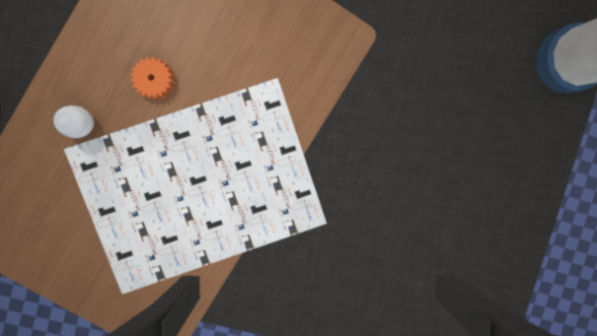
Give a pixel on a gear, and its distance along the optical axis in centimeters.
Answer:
[147, 75], 37.9 centimeters

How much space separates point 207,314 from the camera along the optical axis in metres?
0.419

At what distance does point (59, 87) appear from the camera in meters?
0.388

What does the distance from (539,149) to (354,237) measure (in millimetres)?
292

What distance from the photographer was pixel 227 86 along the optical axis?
398 mm

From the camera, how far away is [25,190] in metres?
0.396

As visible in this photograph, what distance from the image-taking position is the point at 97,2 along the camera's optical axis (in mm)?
383

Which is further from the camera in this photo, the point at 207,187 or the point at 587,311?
the point at 587,311

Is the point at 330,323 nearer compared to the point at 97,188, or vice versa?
the point at 97,188

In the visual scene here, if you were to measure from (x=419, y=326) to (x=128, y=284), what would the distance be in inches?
16.39

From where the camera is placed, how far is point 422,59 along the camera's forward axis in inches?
16.06

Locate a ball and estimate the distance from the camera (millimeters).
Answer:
[73,121], 357 millimeters

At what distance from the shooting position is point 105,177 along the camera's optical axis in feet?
1.309

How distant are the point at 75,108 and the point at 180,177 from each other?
14.6 centimetres

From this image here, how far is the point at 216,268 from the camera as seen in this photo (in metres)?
0.415

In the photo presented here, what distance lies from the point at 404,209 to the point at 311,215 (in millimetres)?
132

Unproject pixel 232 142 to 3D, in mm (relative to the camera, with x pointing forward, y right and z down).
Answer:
(403, -89, -35)

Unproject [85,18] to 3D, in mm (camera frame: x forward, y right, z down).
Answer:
(384, -274, -193)
